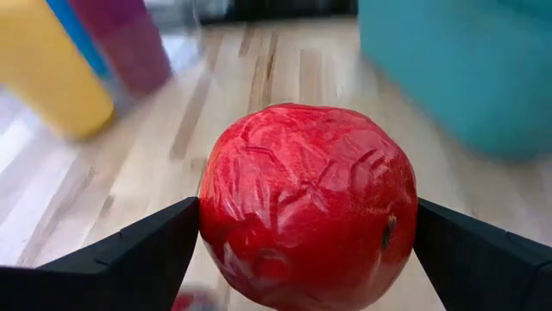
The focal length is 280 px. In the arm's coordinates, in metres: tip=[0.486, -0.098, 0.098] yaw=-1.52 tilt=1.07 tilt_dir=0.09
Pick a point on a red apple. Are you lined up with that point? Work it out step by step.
Red apple: pixel (307, 207)
Where the gripper would land, going straight down: (304, 206)
Gap right in the image: about 0.000 m
Gap up in the image: about -0.018 m
Image right, in the arm's axes = (cos(yaw), sin(yaw)) = (cos(-1.52), sin(-1.52)) = (0.051, -0.999)
Image up, in the arm's axes = (-sin(yaw), cos(yaw)) = (0.999, 0.051)
Move = gap right * image right + gap up * image up = 0.000 * (0.051, -0.999) + (-0.018) * (0.999, 0.051) = (-0.018, -0.001) m
Goal = tip + move = (0.486, -0.098) + (-0.018, -0.001) = (0.468, -0.099) m
Length of the move = sqrt((-0.018)^2 + (-0.001)^2) = 0.018 m
Lined up (within 0.02 m)? 0.018 < 0.02, so yes
